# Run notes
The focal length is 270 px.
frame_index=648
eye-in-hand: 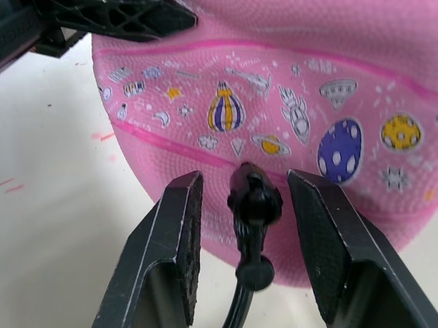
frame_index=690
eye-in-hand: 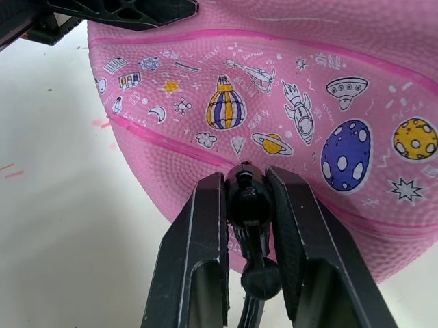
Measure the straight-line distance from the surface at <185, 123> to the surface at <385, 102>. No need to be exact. 74 millimeters.
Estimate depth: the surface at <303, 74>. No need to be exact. 107 millimeters.
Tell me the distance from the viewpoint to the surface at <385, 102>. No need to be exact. 82 millimeters.
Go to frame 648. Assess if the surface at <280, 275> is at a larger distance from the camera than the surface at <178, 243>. Yes.
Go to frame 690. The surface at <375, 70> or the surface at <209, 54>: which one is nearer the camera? The surface at <375, 70>.
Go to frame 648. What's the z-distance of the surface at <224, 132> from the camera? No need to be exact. 124 millimeters.
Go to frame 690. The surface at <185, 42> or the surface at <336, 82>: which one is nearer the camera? The surface at <336, 82>.
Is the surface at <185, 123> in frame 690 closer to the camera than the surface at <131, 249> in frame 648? No.
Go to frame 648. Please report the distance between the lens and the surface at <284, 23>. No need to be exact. 92 millimeters.
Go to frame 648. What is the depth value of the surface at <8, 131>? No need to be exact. 255 millimeters.
